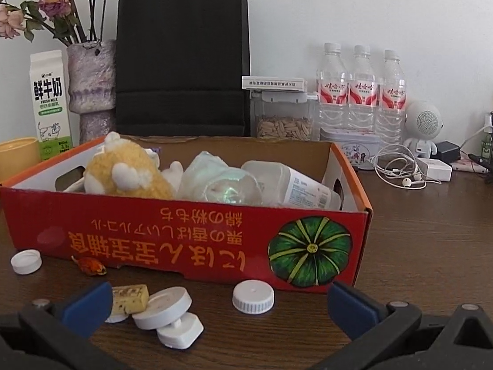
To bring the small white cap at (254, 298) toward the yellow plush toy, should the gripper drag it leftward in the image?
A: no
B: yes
B
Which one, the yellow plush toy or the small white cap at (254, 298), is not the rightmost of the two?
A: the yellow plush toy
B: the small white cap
A
